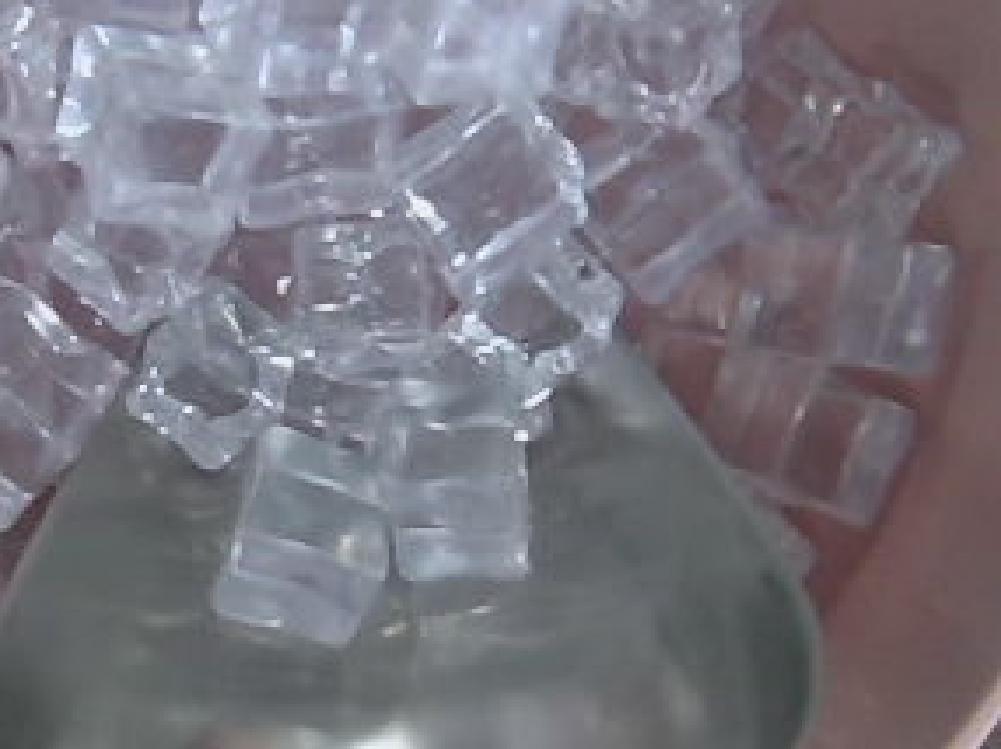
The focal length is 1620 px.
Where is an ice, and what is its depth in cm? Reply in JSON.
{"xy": [302, 572], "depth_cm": 19.4}
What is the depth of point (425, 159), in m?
0.228
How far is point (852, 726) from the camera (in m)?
0.220
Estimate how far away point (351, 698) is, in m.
0.179
